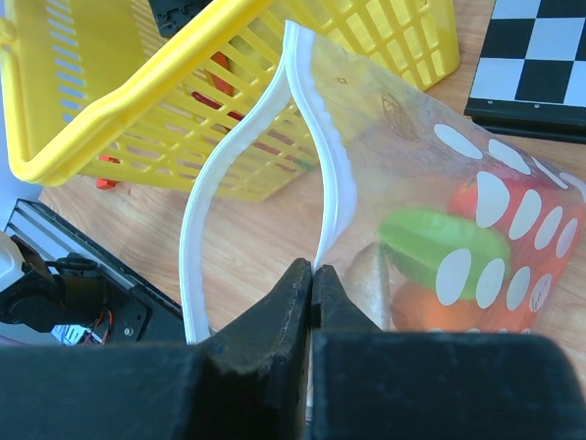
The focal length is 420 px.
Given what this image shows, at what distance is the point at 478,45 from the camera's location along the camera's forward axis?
14.89 inches

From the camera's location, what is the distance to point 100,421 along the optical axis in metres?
0.031

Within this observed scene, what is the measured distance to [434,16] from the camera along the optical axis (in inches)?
11.63

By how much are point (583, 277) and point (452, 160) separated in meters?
0.198

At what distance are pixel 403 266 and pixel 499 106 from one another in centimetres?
22.8

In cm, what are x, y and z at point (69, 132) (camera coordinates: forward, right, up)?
(25.8, -13.0, 5.2)

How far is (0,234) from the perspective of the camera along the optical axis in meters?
0.465

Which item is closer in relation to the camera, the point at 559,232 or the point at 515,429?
the point at 515,429

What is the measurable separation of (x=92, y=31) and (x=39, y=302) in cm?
29.3

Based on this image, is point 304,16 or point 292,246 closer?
point 304,16

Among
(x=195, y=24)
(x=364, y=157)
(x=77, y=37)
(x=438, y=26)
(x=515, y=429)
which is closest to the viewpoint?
(x=515, y=429)

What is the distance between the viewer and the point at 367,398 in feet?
0.100

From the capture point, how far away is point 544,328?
0.307 meters

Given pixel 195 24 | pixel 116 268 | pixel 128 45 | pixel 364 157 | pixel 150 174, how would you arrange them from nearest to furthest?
pixel 364 157
pixel 195 24
pixel 150 174
pixel 128 45
pixel 116 268

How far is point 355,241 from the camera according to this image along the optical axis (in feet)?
0.485

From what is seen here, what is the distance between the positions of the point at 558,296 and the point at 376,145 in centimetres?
24.1

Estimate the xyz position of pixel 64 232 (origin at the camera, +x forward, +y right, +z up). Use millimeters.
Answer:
(679, -350, -19)

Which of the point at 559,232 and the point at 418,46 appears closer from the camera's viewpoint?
the point at 559,232

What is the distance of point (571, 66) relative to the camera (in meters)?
0.300

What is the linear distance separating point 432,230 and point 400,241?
0.020 m

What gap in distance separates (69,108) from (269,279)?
241mm

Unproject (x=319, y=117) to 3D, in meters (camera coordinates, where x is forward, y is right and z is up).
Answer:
(0.148, 0.010, 0.036)

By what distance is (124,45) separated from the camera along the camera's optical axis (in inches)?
17.31
